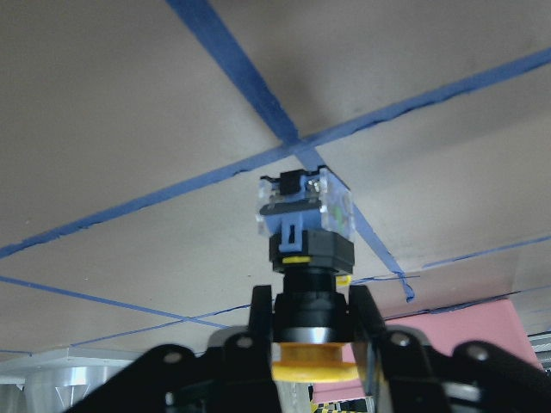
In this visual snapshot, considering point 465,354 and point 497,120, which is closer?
point 465,354

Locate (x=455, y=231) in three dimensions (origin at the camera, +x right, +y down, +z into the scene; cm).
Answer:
(12.0, 1.8, 28.0)

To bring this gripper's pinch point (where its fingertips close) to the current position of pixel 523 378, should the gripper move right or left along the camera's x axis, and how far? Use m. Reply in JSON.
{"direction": "right", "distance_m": 0.043}

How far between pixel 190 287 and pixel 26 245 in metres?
0.138

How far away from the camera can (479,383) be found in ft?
0.316

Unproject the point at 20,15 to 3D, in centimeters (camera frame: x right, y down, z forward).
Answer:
(-6.5, -4.7, 10.0)

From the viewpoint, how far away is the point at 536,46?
128mm

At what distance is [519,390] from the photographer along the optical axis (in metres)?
0.088

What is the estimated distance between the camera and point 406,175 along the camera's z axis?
0.649 feet

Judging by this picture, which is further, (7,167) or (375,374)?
(7,167)

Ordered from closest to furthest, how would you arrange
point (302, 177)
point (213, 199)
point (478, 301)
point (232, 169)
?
1. point (302, 177)
2. point (232, 169)
3. point (213, 199)
4. point (478, 301)

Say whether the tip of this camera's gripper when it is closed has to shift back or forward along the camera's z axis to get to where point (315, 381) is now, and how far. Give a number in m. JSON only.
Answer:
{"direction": "back", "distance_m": 0.024}

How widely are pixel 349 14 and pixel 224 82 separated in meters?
0.043

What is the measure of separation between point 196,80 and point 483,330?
22.05 inches

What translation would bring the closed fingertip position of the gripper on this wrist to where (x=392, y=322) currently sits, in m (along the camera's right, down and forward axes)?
(0.150, 0.134, 0.433)

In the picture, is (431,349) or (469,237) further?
(469,237)

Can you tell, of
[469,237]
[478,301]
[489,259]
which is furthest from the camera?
[478,301]

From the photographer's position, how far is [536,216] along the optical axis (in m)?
0.272

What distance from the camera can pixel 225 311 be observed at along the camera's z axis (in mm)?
432

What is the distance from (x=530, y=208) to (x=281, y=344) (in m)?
0.206

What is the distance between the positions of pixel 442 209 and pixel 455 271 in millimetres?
162

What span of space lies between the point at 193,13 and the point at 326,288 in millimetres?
95

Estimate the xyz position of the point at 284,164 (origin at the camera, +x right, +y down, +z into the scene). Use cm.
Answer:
(0.1, -1.8, 17.8)

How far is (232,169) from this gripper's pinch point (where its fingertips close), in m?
0.066

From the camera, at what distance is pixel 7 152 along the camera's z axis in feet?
0.512

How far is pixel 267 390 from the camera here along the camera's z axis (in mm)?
82

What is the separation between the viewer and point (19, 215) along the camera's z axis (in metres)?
0.201
